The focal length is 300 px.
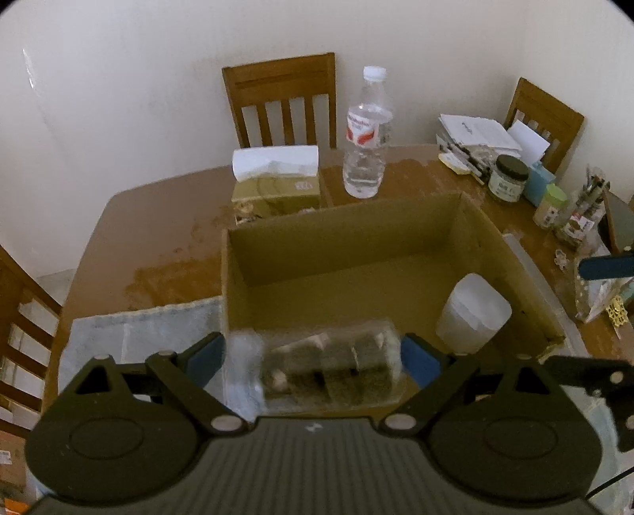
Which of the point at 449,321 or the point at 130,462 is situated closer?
the point at 130,462

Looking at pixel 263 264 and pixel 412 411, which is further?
pixel 263 264

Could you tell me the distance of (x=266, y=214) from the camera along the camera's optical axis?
435 millimetres

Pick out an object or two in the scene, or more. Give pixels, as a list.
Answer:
- tall clear water bottle (366, 134)

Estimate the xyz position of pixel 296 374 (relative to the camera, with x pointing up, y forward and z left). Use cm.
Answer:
(-4.3, 11.2, 0.7)

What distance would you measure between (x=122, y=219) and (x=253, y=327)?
38.7 centimetres

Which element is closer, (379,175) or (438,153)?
(379,175)

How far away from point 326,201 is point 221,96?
0.723 meters

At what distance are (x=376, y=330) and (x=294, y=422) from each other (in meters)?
0.073

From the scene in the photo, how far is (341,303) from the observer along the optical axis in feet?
1.160

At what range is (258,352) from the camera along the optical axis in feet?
0.380

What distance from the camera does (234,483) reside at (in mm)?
41

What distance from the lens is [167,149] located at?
98.4cm

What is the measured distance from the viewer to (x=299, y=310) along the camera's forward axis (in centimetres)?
34.9

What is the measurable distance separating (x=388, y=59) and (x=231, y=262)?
103.4 cm

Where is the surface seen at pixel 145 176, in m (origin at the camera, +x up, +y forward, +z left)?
(0.372, 1.043, 0.700)

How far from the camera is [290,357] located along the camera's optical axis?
11.5 centimetres

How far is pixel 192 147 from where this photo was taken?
100.7cm
